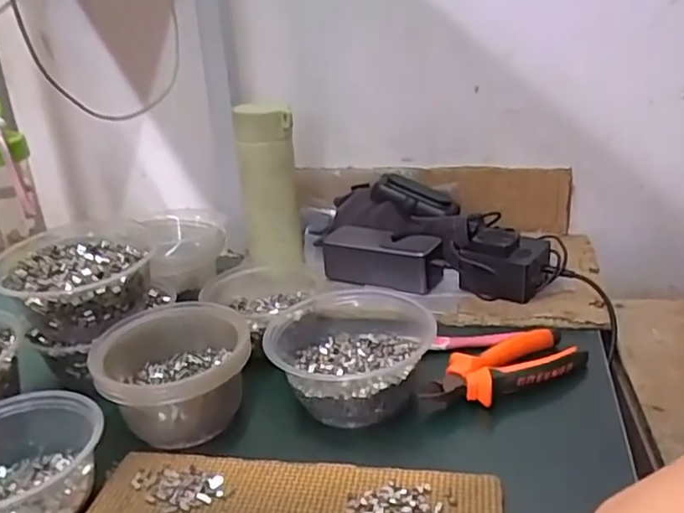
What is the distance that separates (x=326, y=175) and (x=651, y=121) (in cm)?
39.5

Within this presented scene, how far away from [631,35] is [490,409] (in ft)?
1.247

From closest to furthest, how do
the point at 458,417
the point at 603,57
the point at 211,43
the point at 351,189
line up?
the point at 458,417 → the point at 603,57 → the point at 211,43 → the point at 351,189

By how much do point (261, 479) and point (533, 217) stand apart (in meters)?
0.520

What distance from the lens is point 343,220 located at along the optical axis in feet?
2.609

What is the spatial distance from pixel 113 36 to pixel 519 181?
555 millimetres

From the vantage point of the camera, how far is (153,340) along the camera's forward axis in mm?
532

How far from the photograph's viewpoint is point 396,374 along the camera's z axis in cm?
46.4

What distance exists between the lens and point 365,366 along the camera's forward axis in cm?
53.0

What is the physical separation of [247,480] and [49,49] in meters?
0.712

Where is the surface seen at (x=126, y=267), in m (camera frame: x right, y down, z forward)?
(-0.179, 0.009, 0.528)

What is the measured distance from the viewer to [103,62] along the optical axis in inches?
33.96

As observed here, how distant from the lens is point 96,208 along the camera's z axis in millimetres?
937

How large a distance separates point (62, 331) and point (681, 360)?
53.9 centimetres

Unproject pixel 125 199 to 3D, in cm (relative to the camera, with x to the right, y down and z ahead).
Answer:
(-31.6, -8.3, 92.5)

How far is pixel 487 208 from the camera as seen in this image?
0.790 m

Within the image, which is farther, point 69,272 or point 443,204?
point 443,204

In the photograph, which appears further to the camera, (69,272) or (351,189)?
(351,189)

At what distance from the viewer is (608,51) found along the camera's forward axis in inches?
23.75

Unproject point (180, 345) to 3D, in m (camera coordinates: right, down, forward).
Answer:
(-0.136, 0.076, 0.534)

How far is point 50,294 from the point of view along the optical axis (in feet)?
1.625

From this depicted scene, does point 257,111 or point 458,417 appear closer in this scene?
point 458,417

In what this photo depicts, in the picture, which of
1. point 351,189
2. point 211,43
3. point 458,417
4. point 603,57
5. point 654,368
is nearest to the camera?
point 458,417
